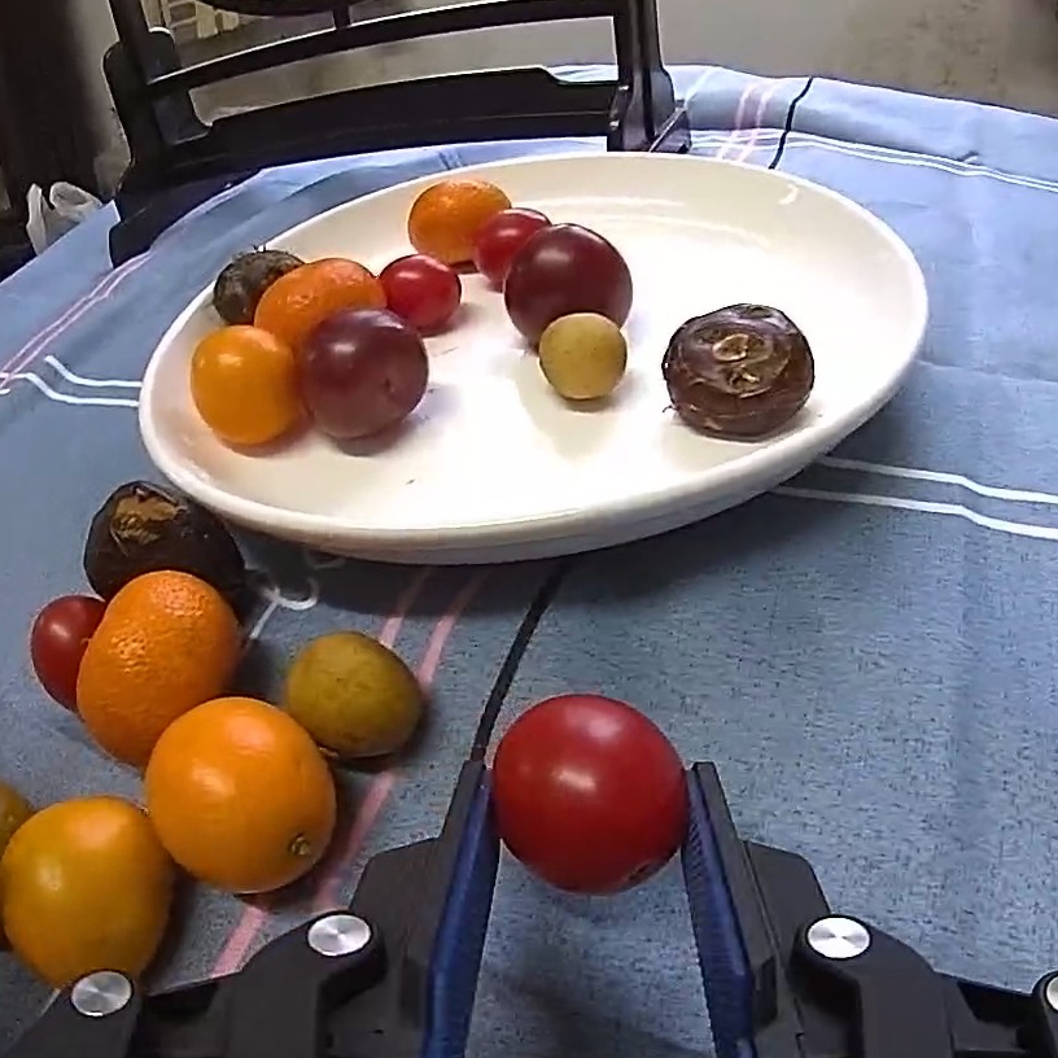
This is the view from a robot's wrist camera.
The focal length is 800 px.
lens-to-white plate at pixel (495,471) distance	21 cm
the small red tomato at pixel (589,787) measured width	3 cm
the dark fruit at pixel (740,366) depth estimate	20 cm
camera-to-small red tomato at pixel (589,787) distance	11 cm
